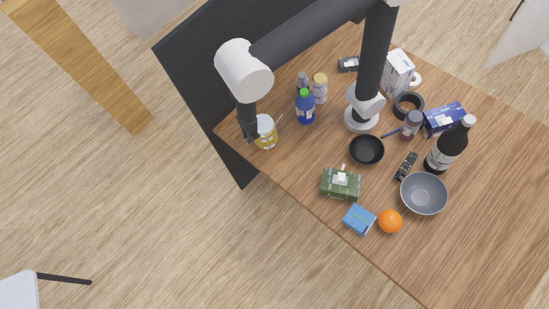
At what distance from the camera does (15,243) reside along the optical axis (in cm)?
212.6

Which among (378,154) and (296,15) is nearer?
(296,15)

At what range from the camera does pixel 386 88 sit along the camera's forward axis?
50.14 inches

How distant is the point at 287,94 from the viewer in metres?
1.351

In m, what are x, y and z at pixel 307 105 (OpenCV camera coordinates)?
(0.115, -0.167, 1.171)

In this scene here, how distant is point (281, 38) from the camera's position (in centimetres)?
69.6

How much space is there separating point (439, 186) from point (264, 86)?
70.4cm

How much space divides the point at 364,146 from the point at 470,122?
383 mm

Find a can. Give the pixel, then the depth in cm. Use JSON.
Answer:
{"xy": [410, 125], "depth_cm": 110.4}

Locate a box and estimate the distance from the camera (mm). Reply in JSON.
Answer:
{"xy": [359, 219], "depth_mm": 1080}

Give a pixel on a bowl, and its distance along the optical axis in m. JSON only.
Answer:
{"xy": [366, 149], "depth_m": 1.206}

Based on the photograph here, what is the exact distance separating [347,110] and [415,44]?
1.492 meters

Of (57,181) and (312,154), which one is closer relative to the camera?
(312,154)

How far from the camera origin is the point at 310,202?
3.786 ft

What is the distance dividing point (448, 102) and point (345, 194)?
21.40 inches

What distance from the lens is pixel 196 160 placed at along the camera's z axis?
222.0 centimetres

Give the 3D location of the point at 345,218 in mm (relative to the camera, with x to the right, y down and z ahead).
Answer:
(226, 204, 1087)

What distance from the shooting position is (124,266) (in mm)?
1982

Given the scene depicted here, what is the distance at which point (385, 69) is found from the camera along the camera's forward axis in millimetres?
1220

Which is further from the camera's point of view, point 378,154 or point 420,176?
point 378,154
